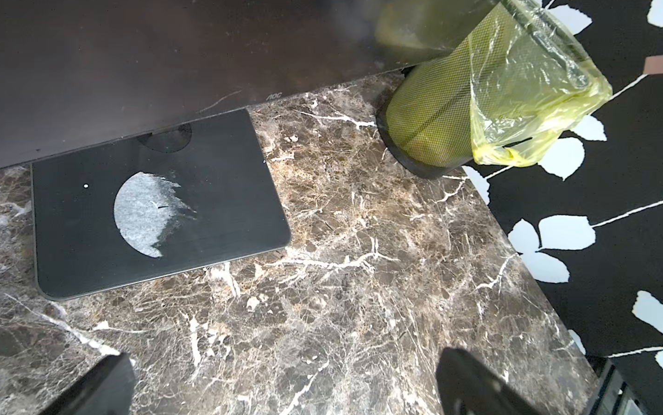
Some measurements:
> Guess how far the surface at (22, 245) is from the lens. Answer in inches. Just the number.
9.0
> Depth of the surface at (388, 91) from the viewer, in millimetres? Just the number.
744
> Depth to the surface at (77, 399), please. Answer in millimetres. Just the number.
65
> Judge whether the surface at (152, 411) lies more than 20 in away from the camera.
no
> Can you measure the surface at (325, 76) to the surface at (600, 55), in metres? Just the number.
0.653
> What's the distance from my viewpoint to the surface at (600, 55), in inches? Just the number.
25.7
